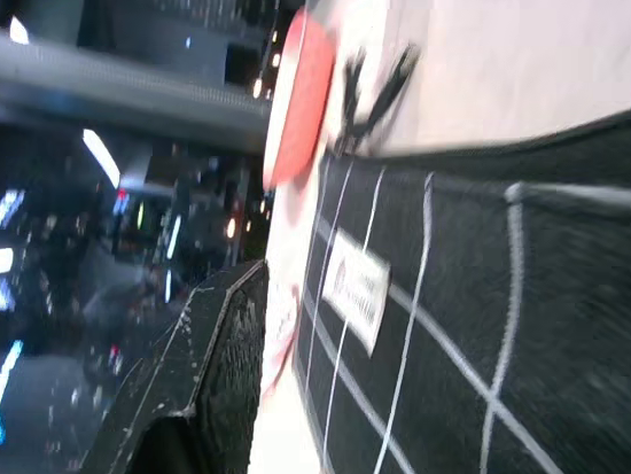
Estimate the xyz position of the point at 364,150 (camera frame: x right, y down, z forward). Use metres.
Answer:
(0.026, -0.045, 0.238)

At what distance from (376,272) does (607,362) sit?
93mm

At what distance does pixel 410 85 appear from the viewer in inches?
7.46

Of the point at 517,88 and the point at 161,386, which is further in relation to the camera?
the point at 517,88

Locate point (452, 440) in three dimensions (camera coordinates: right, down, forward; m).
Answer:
(0.031, 0.047, 0.101)

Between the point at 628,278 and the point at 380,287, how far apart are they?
0.091 metres

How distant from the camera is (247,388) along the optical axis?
83 mm

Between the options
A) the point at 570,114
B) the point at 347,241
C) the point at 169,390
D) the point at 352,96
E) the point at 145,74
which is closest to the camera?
the point at 169,390

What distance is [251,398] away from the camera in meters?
0.087

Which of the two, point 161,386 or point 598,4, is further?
point 598,4

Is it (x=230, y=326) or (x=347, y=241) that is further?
(x=347, y=241)

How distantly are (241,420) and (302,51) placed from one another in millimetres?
330

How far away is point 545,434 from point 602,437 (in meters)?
0.012

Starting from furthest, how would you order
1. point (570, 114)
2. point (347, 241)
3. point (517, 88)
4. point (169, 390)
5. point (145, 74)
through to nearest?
point (145, 74), point (347, 241), point (517, 88), point (570, 114), point (169, 390)

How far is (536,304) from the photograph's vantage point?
0.268ft

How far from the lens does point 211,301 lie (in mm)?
79

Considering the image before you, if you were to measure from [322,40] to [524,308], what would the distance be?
0.334 m

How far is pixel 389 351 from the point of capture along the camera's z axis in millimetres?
141

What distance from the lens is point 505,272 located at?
0.089 meters

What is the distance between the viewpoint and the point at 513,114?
0.111 metres

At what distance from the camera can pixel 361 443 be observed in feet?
0.503

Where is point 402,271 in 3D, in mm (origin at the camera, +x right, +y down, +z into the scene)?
(26, 11, 136)

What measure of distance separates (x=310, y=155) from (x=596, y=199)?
0.342m
